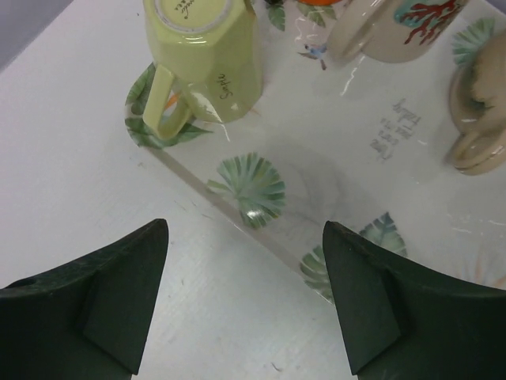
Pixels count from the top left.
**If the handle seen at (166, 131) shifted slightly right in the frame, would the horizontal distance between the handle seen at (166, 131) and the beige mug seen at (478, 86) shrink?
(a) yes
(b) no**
a

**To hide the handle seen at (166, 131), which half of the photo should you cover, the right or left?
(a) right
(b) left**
b

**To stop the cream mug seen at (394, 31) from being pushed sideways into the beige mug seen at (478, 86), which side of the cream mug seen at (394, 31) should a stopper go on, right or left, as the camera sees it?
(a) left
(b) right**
b

